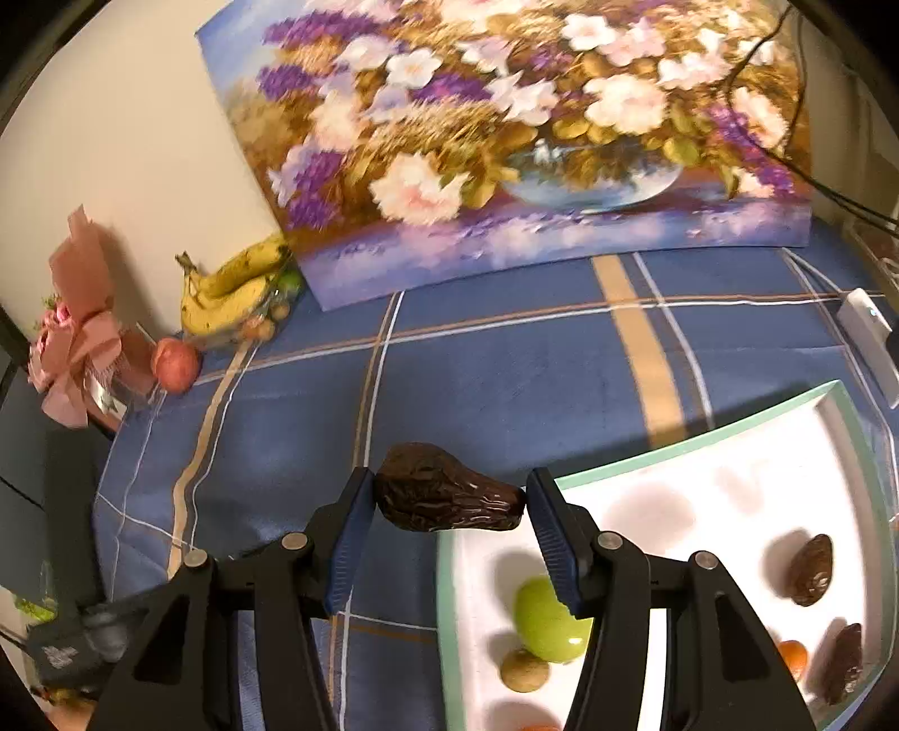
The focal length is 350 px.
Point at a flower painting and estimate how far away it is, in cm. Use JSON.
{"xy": [416, 143], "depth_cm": 23.0}
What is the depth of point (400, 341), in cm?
29.0
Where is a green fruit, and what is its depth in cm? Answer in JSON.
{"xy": [550, 633], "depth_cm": 11.5}
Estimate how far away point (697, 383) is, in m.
0.179
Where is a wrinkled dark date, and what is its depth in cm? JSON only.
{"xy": [422, 488], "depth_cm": 10.8}
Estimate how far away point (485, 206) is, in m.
0.264
